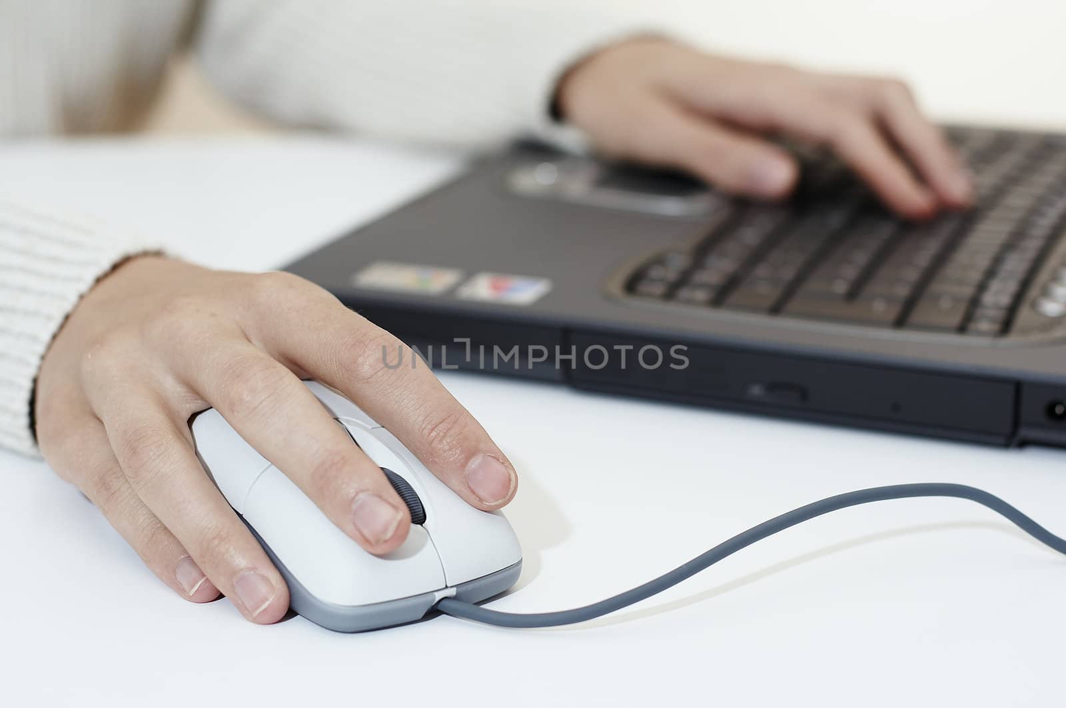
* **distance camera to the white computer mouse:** 43.1 centimetres
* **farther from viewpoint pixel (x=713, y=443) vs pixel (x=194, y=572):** pixel (x=713, y=443)
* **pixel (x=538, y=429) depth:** 55.5 centimetres
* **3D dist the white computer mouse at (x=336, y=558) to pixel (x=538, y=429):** 13.7 centimetres
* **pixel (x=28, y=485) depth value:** 52.5 centimetres
